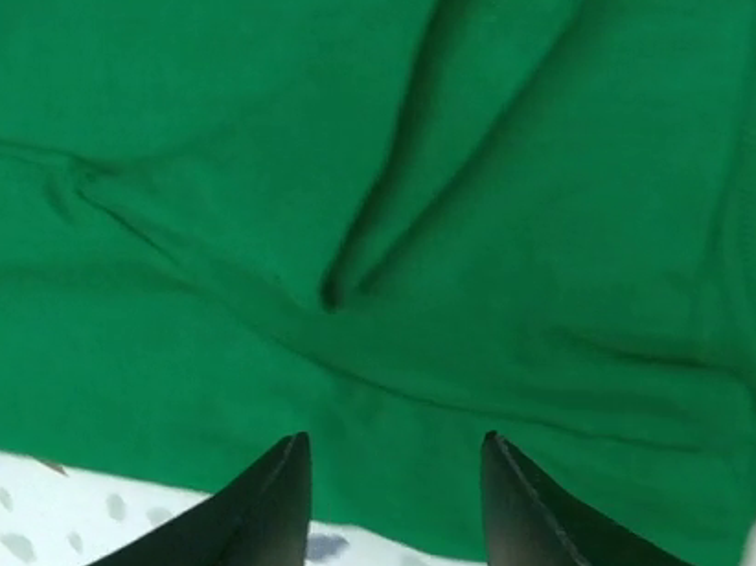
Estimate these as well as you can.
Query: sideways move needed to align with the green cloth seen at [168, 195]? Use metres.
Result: left: 0.066
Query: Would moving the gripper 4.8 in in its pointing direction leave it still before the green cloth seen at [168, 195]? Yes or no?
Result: no
